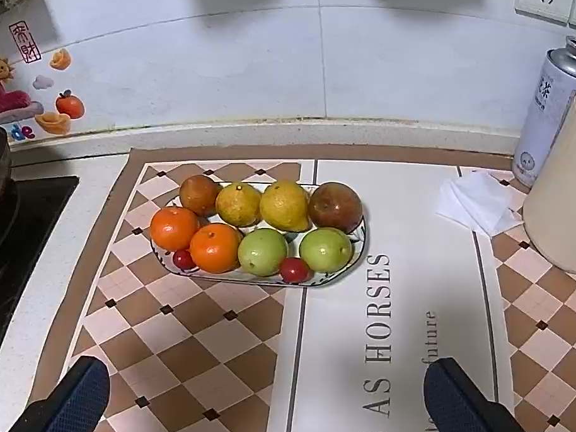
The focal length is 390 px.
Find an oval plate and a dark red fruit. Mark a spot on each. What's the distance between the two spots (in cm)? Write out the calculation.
Oval plate: at (357, 257), depth ≈ 44.3 cm
Dark red fruit: at (334, 206), depth ≈ 44.4 cm
Difference in the image plane ≈ 6.4 cm
Depth difference = 44.4 - 44.3 = 0.1 cm
Total distance = √(difference in the image plane² + depth difference²) = √(6.4² + 0.1²) = 6.4 cm
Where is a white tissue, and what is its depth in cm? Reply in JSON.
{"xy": [472, 200], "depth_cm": 48.3}
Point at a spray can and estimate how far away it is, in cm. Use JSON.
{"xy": [552, 105], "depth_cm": 38.7}
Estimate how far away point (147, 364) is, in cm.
42.9
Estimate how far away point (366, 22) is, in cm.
43.4
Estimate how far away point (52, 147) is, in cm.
67.8
